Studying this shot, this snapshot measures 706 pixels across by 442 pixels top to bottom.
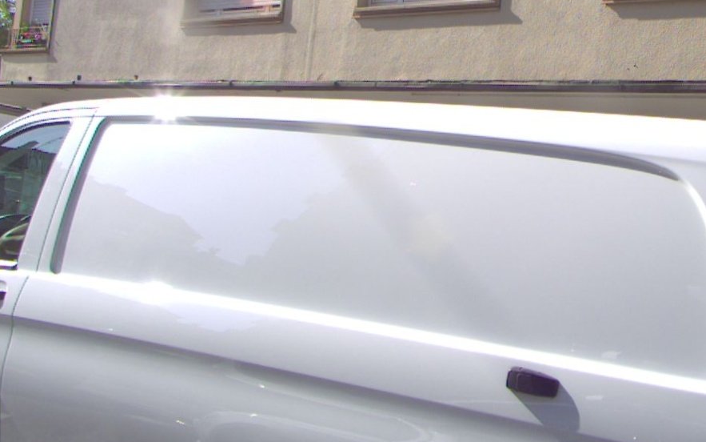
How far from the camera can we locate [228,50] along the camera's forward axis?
12518 millimetres

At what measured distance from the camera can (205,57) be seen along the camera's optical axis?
12.9 metres

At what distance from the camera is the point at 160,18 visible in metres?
13.8

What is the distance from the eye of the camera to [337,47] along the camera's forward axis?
11.0 metres

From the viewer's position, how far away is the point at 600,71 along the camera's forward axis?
8211 millimetres

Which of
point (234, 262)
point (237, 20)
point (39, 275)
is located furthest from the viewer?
point (237, 20)

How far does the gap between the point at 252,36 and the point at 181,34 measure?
1659 mm

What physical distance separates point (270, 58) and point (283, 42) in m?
0.33

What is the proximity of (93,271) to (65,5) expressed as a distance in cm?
1405

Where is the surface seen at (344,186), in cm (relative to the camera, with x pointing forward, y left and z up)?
(231, 2, 10)

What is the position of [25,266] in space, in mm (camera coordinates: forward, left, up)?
(3144, 1140, -161)

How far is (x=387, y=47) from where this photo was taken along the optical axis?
10351mm

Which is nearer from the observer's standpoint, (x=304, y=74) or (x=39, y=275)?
(x=39, y=275)

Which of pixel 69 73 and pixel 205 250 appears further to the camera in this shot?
pixel 69 73

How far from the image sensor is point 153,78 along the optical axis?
13.7m

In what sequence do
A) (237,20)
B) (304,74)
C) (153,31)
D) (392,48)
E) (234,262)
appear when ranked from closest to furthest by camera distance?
(234,262), (392,48), (304,74), (237,20), (153,31)

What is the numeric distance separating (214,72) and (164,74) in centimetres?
123

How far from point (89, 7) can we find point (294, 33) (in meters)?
5.26

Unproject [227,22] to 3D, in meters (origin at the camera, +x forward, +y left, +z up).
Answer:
(12.58, 1.79, 2.84)

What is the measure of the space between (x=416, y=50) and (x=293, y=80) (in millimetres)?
2128

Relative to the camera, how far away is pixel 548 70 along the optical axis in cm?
867

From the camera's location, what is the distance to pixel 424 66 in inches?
390

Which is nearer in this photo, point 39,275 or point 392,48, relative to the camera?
point 39,275
